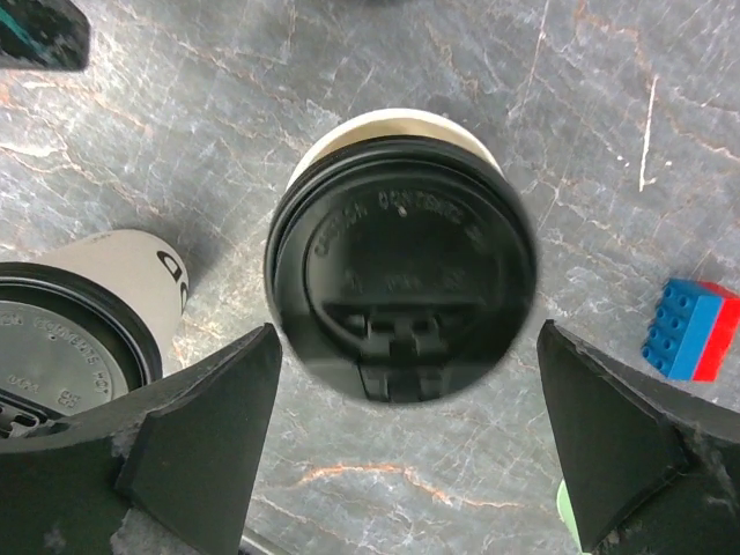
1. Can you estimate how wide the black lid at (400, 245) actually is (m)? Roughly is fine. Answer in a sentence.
The black lid at (400, 245) measures 0.08 m across.
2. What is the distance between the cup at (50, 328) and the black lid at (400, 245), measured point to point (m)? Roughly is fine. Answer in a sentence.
The straight-line distance between the cup at (50, 328) and the black lid at (400, 245) is 0.13 m.
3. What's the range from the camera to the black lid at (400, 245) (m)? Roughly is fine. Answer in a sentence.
The distance from the camera to the black lid at (400, 245) is 0.14 m.
